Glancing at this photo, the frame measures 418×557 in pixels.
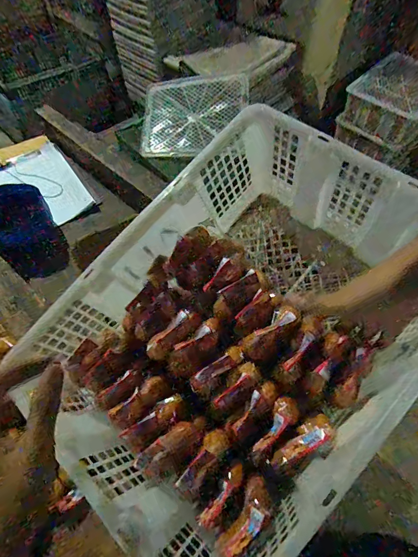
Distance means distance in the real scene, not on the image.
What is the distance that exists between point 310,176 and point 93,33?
1725 mm

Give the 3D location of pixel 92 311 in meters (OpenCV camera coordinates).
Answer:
(-0.152, 0.043, 0.461)

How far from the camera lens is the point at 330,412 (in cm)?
40.0

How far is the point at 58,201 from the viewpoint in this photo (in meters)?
0.970

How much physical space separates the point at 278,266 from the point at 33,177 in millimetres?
832

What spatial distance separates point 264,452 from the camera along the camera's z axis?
38.5cm

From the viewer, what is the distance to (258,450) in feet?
1.273

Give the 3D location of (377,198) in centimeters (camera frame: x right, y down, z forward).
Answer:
(20.7, -9.8, 43.1)

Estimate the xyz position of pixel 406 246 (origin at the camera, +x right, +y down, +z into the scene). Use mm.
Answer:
(253, -41, 450)

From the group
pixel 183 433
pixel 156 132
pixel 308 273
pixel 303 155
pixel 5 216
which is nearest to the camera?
pixel 183 433

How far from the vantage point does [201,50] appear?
1601 millimetres

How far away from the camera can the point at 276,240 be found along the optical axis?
1.869ft

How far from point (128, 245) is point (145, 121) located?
133.1cm

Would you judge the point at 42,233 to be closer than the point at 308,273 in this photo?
No

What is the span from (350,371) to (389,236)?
0.609ft

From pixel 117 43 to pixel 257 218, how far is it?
1646 millimetres

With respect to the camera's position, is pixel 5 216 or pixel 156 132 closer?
pixel 5 216

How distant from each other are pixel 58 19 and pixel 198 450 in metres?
1.967

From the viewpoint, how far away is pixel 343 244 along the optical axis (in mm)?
534

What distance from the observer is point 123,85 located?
1.859 m

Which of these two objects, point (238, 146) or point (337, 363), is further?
point (238, 146)

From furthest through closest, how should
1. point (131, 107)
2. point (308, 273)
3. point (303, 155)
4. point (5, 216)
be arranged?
point (131, 107) → point (5, 216) → point (308, 273) → point (303, 155)

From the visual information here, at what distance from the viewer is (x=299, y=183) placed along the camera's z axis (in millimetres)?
513
